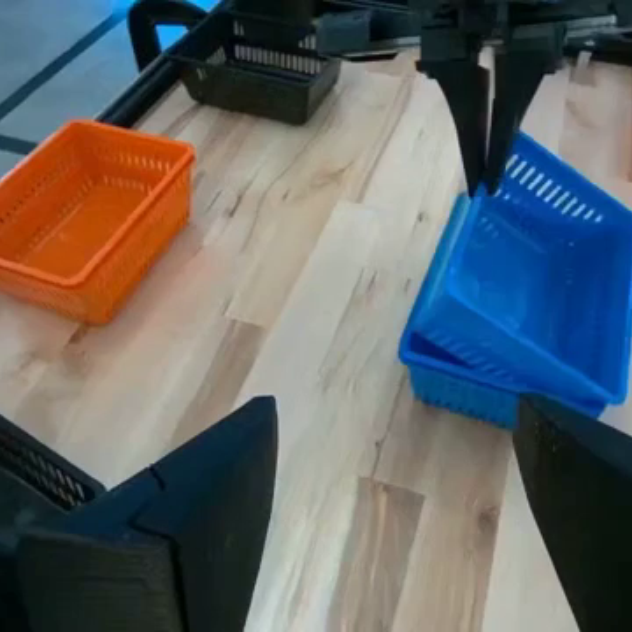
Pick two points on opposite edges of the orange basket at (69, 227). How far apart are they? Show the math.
Actual size: about 12.1 cm
Edges: (22, 163), (150, 263)
Apparent size = sqrt((150 - 22)^2 + (263 - 163)^2) = 162 px
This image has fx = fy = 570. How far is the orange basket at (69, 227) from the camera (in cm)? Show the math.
Distance = focal length * actual size / apparent size = 570 * 12.1 / 162 = 42.6 cm
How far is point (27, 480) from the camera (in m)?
0.326
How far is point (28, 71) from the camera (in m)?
2.231
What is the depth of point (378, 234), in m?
0.466
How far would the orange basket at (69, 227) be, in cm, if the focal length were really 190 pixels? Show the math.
Distance = focal length * actual size / apparent size = 190 * 12.1 / 162 = 14.2 cm
